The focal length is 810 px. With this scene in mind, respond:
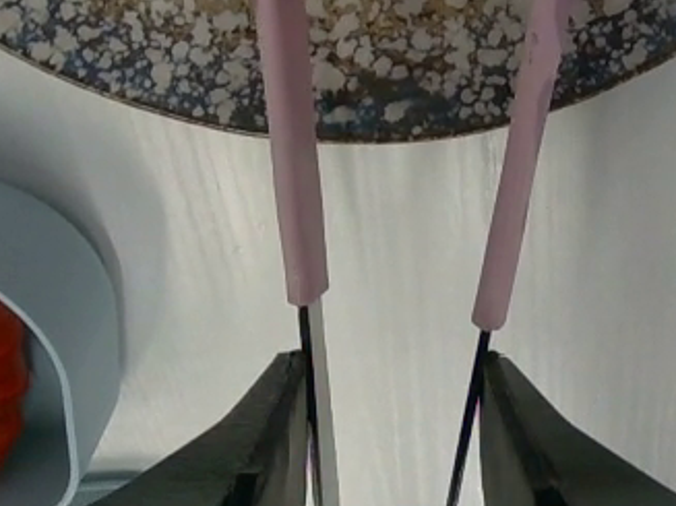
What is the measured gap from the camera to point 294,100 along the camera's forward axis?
0.141 metres

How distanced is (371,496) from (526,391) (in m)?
0.172

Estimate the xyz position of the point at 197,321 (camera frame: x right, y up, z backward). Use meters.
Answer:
(-0.041, -0.020, -0.245)

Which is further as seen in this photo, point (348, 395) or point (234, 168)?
point (348, 395)

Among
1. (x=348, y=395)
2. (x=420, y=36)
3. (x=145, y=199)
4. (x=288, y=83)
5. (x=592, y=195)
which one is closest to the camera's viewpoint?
(x=288, y=83)

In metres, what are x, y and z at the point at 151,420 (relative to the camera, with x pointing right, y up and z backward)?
(-0.061, -0.055, -0.271)

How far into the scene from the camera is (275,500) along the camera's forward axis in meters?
0.102

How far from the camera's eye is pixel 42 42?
0.182 metres

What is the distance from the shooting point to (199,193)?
220mm

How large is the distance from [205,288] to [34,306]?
0.052 meters

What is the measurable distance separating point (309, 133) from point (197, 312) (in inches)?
4.45

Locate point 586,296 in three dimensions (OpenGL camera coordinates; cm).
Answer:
(6.9, -1.2, -22.0)

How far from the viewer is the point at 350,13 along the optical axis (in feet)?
0.583

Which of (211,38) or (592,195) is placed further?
(592,195)

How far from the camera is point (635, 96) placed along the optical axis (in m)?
0.187

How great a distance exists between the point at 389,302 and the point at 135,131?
83 mm

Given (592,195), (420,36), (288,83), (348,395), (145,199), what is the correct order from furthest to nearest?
(348,395) > (145,199) > (592,195) > (420,36) > (288,83)

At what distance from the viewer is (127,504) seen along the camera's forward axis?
0.271 ft

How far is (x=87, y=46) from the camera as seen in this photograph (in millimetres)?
184

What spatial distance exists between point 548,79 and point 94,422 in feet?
0.513

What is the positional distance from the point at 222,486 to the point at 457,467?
0.172 meters

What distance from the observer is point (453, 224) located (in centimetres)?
21.4

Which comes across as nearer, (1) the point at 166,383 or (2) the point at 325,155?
(2) the point at 325,155
